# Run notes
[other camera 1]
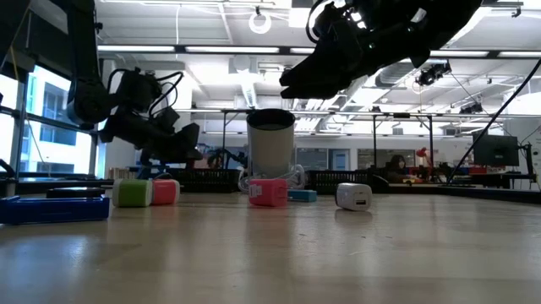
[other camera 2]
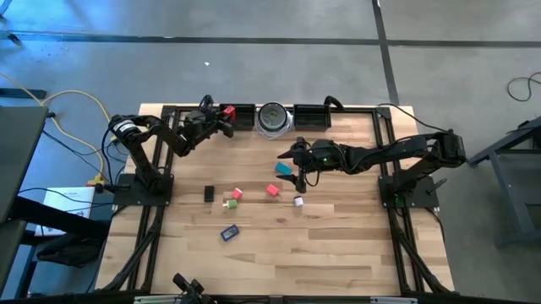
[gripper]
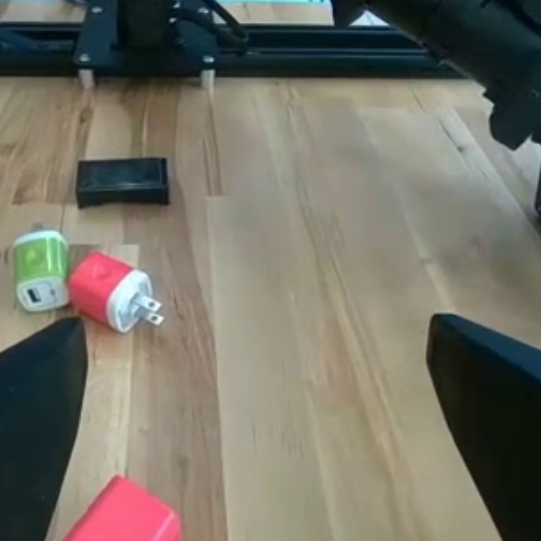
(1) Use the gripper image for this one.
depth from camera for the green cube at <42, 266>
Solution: 30.9 cm
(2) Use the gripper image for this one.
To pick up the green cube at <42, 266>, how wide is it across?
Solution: 2.9 cm
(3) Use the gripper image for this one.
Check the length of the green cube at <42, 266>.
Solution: 4.5 cm
